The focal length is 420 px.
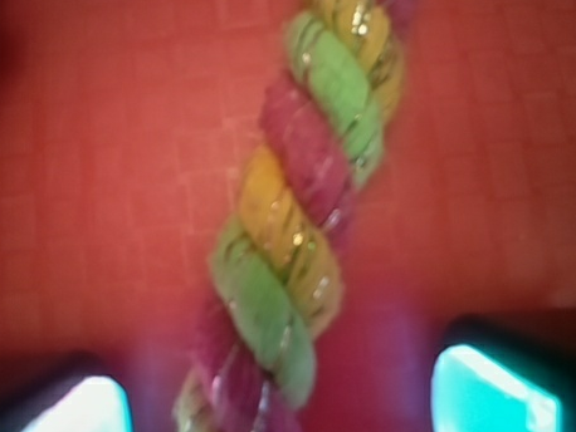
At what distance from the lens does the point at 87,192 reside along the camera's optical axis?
0.211 feet

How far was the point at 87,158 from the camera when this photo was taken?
6.5cm

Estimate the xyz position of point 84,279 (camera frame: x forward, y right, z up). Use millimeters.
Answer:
(64, -32, -10)

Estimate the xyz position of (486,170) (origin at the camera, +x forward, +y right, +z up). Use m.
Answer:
(0.068, 0.033, 0.008)

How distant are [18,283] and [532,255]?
84 millimetres

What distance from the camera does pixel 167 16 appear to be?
0.067 meters

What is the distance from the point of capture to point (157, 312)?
6.3 centimetres

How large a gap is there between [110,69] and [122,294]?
0.036 meters

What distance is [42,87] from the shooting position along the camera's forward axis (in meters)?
0.065

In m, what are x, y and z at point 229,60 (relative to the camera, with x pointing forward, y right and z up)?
(0.066, -0.009, 0.025)

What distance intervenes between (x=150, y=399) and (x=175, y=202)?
1.19 inches

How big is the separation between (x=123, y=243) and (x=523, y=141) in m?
0.068

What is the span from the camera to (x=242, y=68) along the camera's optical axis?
0.216ft

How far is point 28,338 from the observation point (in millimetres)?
64

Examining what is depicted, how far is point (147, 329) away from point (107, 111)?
0.035 meters

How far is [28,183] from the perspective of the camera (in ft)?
0.212

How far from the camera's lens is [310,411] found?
0.063m

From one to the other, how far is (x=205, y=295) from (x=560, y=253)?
58mm
